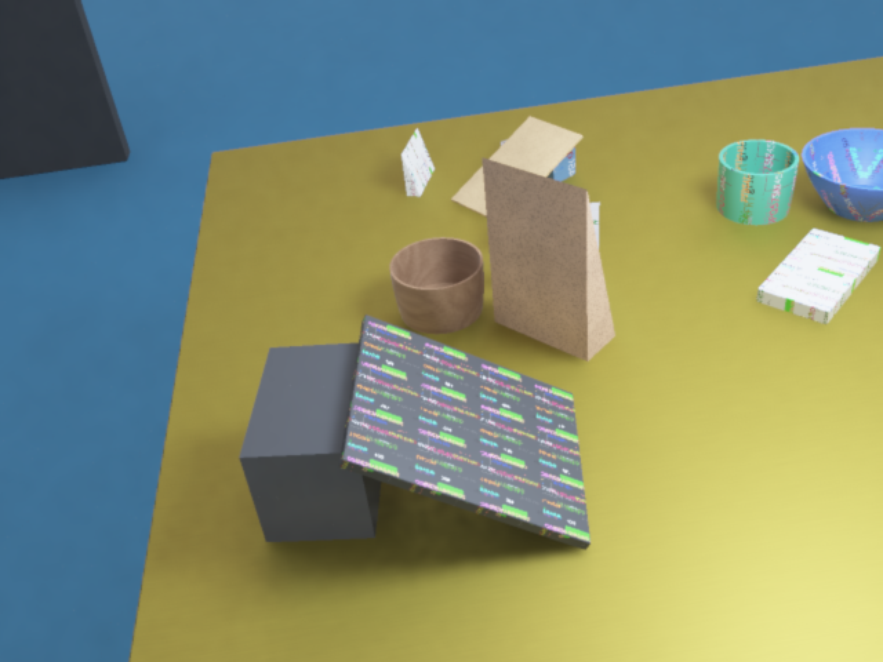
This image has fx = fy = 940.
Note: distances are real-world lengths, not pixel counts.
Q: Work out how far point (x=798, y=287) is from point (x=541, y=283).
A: 25.0 cm
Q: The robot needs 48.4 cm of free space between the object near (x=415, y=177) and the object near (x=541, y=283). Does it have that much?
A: no
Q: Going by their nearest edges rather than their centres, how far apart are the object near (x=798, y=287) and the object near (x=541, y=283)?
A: 14.4 cm
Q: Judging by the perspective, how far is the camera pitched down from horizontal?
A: 37°
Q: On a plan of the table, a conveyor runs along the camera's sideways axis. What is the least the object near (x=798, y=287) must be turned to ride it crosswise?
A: 44°
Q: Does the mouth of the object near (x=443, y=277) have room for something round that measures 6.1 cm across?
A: yes
